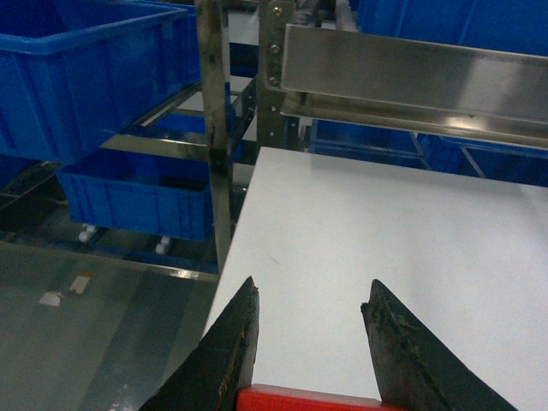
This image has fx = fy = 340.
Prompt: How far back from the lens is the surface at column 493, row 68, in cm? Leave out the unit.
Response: 37.2

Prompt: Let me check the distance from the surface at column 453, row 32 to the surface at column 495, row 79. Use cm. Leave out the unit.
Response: 7.1

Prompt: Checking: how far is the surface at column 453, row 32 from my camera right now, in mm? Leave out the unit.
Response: 369

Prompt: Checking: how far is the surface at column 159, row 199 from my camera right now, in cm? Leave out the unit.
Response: 91.1

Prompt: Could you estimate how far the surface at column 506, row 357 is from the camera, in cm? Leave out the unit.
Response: 32.6

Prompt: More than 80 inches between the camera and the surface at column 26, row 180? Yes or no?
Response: No.

